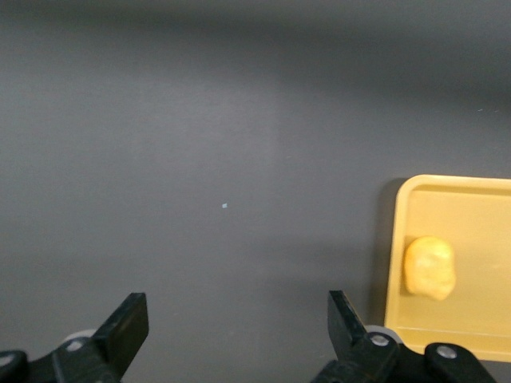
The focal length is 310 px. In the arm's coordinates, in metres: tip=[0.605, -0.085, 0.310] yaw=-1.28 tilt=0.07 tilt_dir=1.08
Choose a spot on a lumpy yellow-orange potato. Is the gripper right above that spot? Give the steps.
Lumpy yellow-orange potato: pixel (429, 275)
Where the gripper would land: (261, 228)
Error right in the image: about 0.226 m
Error up in the image: about -0.059 m
Image right, in the arm's axes = (cos(yaw), sin(yaw)) = (cos(-1.28), sin(-1.28)) = (0.287, -0.958)
Image up, in the arm's axes = (-sin(yaw), cos(yaw)) = (0.958, 0.287)
Move = error right * image right + error up * image up = 0.226 * (0.287, -0.958) + (-0.059) * (0.958, 0.287) = (0.008, -0.233) m
New position = tip + move = (0.605, -0.085) + (0.008, -0.233) = (0.613, -0.318) m
Distance to move = sqrt(0.008^2 + (-0.233)^2) = 0.233 m
Lined up (within 0.02 m)? 0.233 >= 0.02, so no
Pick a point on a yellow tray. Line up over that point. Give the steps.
Yellow tray: pixel (465, 211)
Where the gripper would land: (261, 228)
Error right in the image: about 0.302 m
Error up in the image: about 0.022 m
Image right, in the arm's axes = (cos(yaw), sin(yaw)) = (cos(-1.28), sin(-1.28)) = (0.287, -0.958)
Image up, in the arm's axes = (-sin(yaw), cos(yaw)) = (0.958, 0.287)
Move = error right * image right + error up * image up = 0.302 * (0.287, -0.958) + 0.022 * (0.958, 0.287) = (0.108, -0.283) m
New position = tip + move = (0.605, -0.085) + (0.108, -0.283) = (0.713, -0.368) m
Distance to move = sqrt(0.108^2 + (-0.283)^2) = 0.303 m
Lined up before the move (within 0.02 m)? 0.303 >= 0.02, so no
